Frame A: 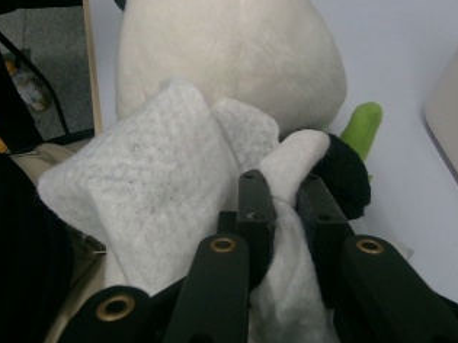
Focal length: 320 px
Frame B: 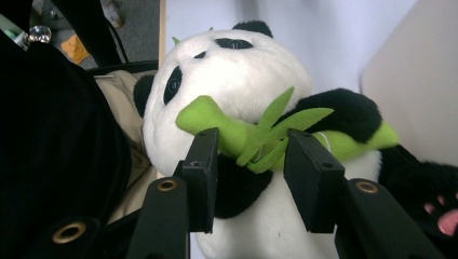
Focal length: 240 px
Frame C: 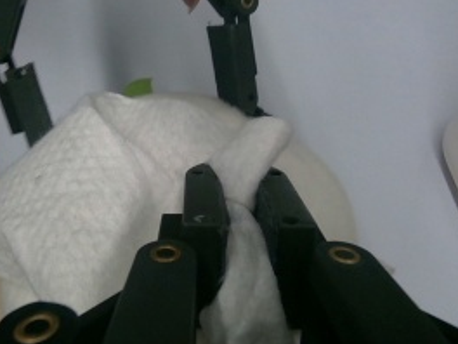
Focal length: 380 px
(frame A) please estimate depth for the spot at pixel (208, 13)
14.5 centimetres.
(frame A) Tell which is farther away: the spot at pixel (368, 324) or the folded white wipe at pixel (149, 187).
The folded white wipe at pixel (149, 187).
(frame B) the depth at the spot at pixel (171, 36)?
29.1 centimetres.
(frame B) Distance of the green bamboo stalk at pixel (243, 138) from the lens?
10.4 centimetres.
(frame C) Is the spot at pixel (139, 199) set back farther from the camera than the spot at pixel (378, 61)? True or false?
False.
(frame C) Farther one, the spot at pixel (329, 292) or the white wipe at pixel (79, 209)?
The white wipe at pixel (79, 209).
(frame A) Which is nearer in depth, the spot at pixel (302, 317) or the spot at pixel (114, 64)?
The spot at pixel (302, 317).
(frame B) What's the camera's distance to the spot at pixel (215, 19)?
29.5 centimetres.
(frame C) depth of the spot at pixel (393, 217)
24.3 centimetres.
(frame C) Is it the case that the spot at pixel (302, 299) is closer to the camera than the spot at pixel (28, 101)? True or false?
True.
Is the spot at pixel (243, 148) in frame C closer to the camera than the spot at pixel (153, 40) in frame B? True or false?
True.
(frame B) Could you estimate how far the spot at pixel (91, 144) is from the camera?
30.5 centimetres.
